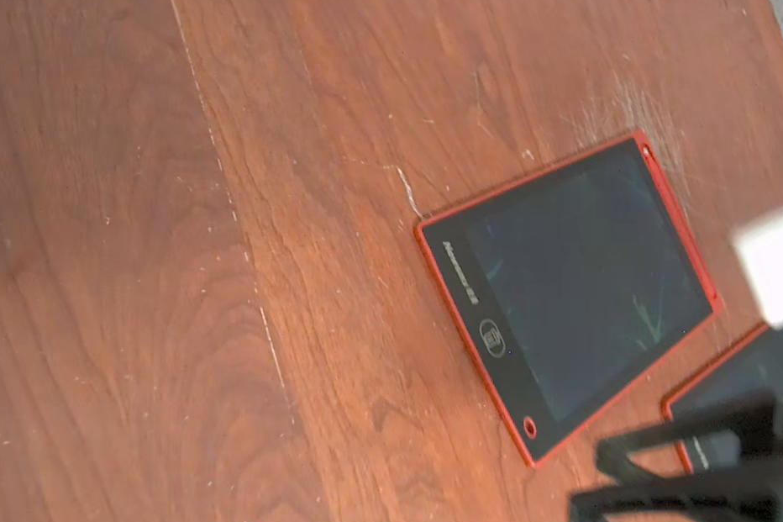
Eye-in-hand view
How wide is the tablet at <569, 271>, so I know how far to open the claw? Answer: Around 5.5in across.
